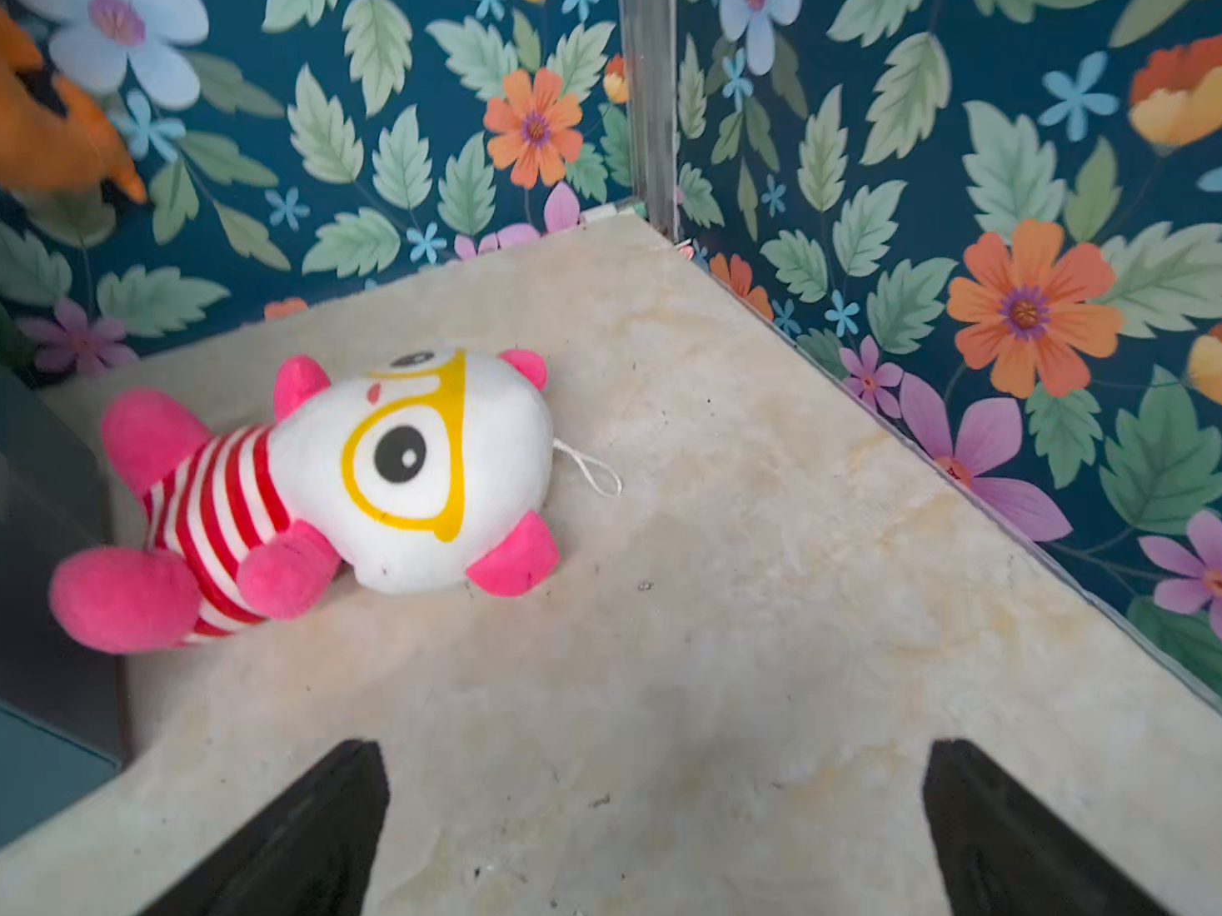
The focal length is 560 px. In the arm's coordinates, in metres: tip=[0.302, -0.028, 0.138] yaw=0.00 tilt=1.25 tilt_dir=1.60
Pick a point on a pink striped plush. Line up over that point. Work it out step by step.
Pink striped plush: pixel (341, 483)
Spot straight below the gripper: (676, 908)
Offset right in the image ~ -0.130 m
Offset up in the image ~ 0.119 m
Image right, in the arm's axes = (cos(yaw), sin(yaw)) = (cos(0.00), sin(0.00)) = (1.000, 0.000)
Image up, in the arm's axes = (-sin(yaw), cos(yaw)) = (0.000, 1.000)
Move = offset right * image right + offset up * image up = -0.130 * (1.000, 0.000) + 0.119 * (0.000, 1.000) = (-0.130, 0.119) m
Goal = tip + move = (0.302, -0.028) + (-0.130, 0.119) = (0.172, 0.091) m
Distance to move = sqrt((-0.130)**2 + 0.119**2) = 0.176 m
Lined up before moving (within 0.02 m)? 0.176 >= 0.02, so no
